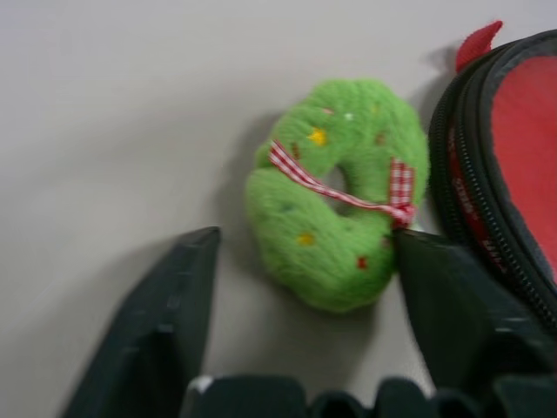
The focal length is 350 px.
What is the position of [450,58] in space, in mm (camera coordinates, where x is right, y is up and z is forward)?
(85, 76, 170)

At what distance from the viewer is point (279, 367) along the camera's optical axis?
9.6cm

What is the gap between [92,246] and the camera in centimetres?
10.3

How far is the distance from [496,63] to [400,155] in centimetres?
6.5

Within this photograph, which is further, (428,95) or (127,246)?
(428,95)

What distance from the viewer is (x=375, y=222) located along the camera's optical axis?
0.105m

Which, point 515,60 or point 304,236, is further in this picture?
point 515,60

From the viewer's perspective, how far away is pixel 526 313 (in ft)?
0.209

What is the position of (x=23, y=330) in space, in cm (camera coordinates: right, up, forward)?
(-6.9, -3.2, 9.1)

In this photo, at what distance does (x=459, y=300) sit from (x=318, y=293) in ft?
0.122

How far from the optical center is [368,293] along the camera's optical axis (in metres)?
0.097

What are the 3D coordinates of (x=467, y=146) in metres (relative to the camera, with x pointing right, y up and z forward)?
(0.063, 0.022, 0.115)

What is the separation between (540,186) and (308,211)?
0.099 meters

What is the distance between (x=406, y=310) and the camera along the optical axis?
0.319 ft

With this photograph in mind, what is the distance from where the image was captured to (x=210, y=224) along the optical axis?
111mm

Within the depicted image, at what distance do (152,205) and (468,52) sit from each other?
156mm

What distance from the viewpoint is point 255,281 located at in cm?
10.5

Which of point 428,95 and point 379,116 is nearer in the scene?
point 379,116

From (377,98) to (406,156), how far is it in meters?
0.021

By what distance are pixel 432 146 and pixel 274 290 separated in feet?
0.262

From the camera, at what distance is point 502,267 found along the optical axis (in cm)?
10.3
